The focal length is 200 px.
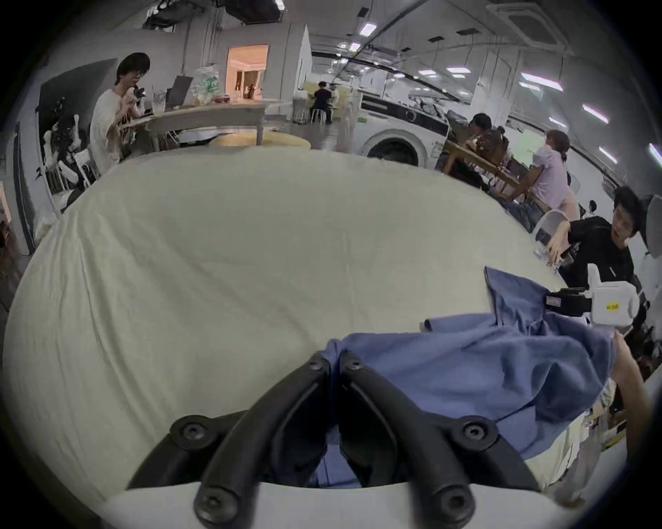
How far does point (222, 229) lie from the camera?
0.274m

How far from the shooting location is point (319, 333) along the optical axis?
0.637 ft

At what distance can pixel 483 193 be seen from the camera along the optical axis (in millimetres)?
904

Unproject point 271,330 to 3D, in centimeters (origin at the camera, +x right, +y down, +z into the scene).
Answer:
(-6.1, 6.7, 18.8)

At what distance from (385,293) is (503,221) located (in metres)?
0.781

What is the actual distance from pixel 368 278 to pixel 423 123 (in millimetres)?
1143

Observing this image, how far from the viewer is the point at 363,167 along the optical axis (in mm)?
623

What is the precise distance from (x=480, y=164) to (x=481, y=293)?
4.172ft

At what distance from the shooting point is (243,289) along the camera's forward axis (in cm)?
21.2

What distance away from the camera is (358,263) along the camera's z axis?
0.275m

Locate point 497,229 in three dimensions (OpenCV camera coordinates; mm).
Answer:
(572, -122, 516)

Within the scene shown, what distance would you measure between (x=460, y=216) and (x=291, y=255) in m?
0.518

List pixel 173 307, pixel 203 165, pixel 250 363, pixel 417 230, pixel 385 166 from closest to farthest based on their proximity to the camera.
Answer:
1. pixel 250 363
2. pixel 173 307
3. pixel 417 230
4. pixel 203 165
5. pixel 385 166

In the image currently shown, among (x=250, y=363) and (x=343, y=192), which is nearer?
(x=250, y=363)

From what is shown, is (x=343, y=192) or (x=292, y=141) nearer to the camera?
(x=343, y=192)

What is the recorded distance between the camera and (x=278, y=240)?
27.9 cm

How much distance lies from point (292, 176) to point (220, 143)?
1213 millimetres

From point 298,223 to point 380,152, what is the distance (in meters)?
0.996

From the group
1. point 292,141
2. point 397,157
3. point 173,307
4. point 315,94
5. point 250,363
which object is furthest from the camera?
point 315,94

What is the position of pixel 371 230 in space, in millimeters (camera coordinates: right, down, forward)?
(71, -61, 341)

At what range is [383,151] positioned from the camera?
1.024 metres

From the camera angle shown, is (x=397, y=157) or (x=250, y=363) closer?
(x=250, y=363)

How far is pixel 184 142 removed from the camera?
7.341 ft
